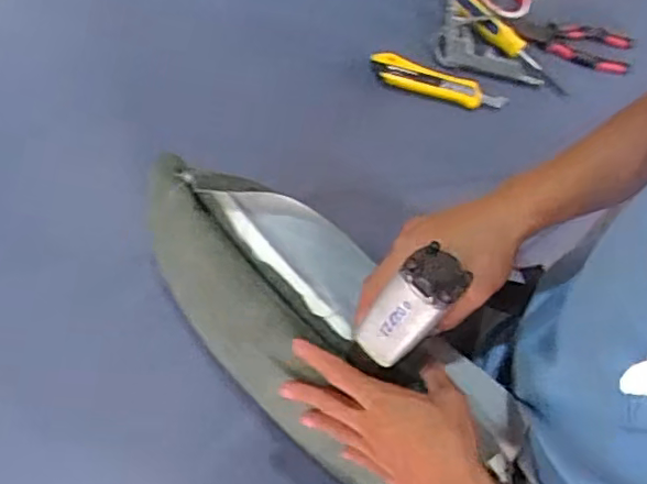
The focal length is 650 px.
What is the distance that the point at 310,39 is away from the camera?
0.809m

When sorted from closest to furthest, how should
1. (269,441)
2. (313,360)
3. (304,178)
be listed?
(313,360), (269,441), (304,178)

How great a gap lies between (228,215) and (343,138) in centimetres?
26.2

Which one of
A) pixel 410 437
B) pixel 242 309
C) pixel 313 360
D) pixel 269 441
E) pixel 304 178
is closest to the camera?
pixel 410 437

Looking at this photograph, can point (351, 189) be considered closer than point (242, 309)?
No

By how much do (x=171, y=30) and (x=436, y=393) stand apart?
0.608 meters

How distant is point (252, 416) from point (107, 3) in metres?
0.547

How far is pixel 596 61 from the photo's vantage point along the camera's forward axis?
0.792m

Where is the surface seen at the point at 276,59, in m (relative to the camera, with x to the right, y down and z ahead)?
(-0.059, -0.230, 0.814)

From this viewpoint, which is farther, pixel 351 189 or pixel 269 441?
pixel 351 189

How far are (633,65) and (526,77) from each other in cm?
13.0

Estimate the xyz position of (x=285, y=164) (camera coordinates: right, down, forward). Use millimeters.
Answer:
(-46, -93, 775)

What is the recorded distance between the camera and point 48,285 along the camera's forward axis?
76.1cm

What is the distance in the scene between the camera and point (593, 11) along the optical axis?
805mm

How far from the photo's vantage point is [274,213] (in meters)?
0.568

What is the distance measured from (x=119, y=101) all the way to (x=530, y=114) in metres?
0.523

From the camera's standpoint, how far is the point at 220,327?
0.631 meters

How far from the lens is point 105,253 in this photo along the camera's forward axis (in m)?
0.780

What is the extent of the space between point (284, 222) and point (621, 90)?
47.7cm

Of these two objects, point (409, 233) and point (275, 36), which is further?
point (275, 36)

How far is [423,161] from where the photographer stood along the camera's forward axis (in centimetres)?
78.3

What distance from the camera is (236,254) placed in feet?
1.805

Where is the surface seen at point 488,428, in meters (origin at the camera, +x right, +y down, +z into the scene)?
(0.131, 0.148, 0.518)
